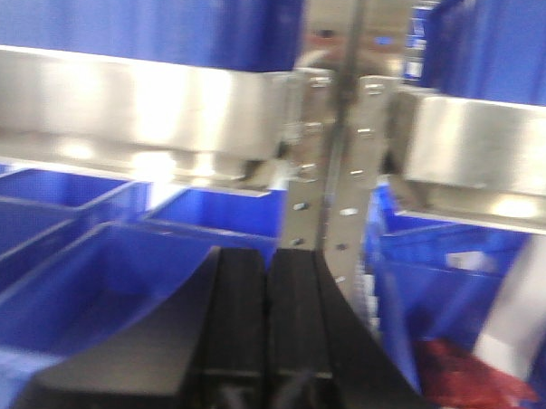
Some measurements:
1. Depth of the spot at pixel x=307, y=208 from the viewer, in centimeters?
53.7
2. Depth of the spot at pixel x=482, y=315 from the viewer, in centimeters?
100.9
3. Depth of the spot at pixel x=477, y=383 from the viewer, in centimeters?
90.7
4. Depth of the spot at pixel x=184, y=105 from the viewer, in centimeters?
37.8
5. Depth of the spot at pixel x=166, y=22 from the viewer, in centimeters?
43.4
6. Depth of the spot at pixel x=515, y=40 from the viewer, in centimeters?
54.6
